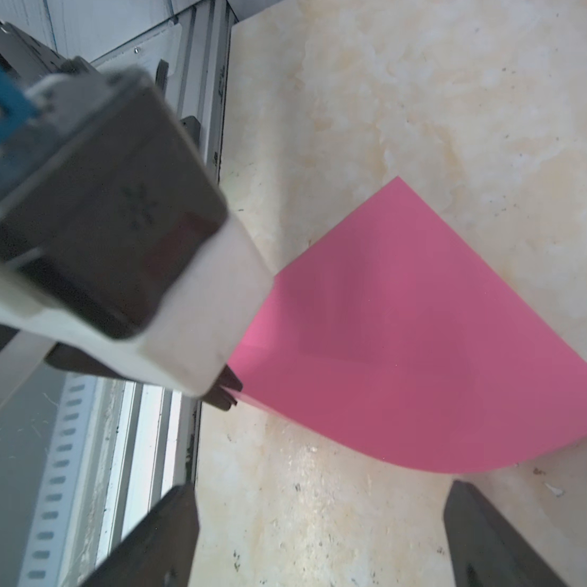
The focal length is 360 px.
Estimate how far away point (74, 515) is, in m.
0.252
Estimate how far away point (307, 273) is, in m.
0.262
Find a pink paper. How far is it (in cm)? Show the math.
Pixel: (392, 349)
Opposite edges: (294, 260), (503, 466)
Size in pixels = √((503 − 294)² + (466 − 260)²) = 293 px
Actual size ≈ 17.6 cm
Distance from the camera = focal length × actual size ÷ size in pixels = 360 × 17.6 ÷ 293 = 21.6 cm
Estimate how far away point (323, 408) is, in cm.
22.2
